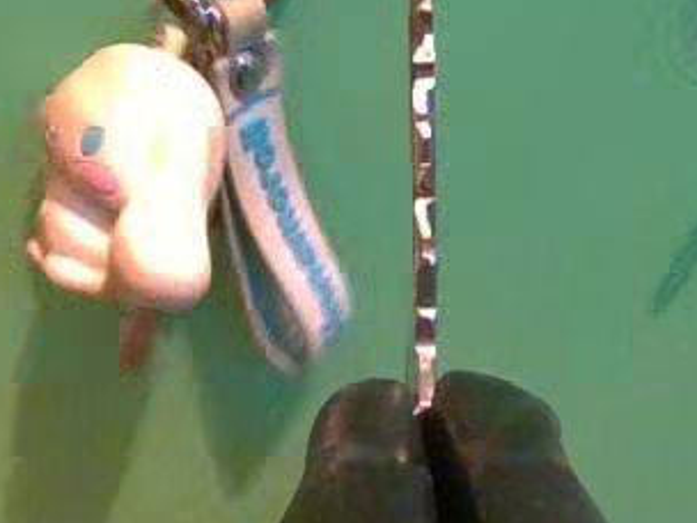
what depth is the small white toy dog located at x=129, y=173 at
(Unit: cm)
approximately 11.7cm

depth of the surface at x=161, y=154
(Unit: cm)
approximately 11.9cm

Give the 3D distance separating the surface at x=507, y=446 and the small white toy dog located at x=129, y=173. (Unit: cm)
approximately 6.3cm

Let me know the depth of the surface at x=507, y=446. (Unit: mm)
approximately 78mm

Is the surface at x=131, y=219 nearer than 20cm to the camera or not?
yes

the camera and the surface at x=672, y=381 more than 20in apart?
no

